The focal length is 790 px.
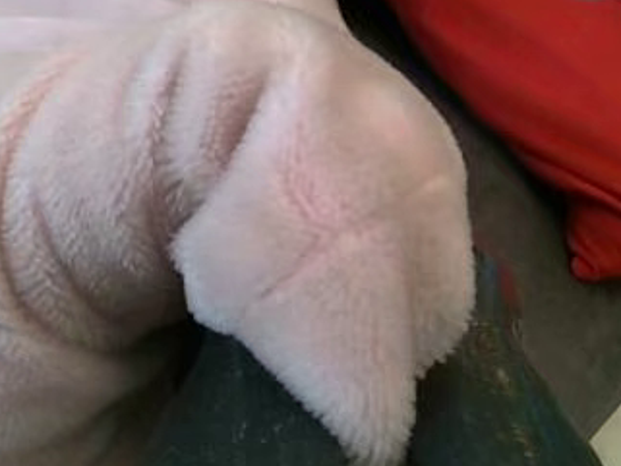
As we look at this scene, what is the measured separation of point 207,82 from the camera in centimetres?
6.4

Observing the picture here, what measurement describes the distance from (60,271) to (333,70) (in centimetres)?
2.9

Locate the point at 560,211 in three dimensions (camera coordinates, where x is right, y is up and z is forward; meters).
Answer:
(0.246, 0.021, 0.786)

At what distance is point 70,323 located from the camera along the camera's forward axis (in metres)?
0.070

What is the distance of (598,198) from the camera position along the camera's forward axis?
748 mm

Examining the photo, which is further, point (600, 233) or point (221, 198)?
point (600, 233)

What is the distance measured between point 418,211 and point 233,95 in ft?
0.058

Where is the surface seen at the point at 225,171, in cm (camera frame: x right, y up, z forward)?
(-0.7, 0.5, 6.2)

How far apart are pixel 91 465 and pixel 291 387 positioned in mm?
32

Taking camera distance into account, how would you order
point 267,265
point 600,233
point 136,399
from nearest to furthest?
1. point 267,265
2. point 136,399
3. point 600,233

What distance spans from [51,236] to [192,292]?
14mm

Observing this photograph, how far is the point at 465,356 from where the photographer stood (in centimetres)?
6.4

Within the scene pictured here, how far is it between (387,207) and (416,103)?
12mm

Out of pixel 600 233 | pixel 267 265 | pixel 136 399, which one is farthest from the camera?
pixel 600 233

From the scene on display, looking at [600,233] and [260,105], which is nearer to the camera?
[260,105]

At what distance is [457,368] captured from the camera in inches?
2.47

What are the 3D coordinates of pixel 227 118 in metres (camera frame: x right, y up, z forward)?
(-0.007, 0.009, 0.063)

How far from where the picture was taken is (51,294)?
6.8 centimetres

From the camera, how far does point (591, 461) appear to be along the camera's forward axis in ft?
0.202

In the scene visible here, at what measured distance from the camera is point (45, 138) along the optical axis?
0.069m

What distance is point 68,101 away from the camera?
0.069 meters

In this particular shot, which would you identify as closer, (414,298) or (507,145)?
(414,298)
